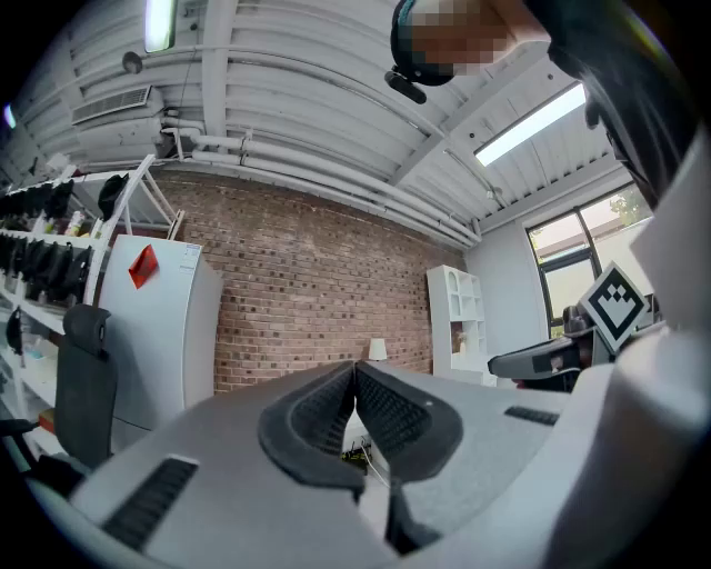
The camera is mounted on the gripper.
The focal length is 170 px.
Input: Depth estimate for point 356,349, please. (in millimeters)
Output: 1458 millimeters
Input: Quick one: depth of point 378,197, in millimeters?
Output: 1661 millimeters
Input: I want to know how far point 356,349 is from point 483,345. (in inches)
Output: 83.5 inches
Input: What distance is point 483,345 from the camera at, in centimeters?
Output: 214.9 centimeters
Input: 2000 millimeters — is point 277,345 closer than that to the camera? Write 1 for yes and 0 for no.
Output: 1
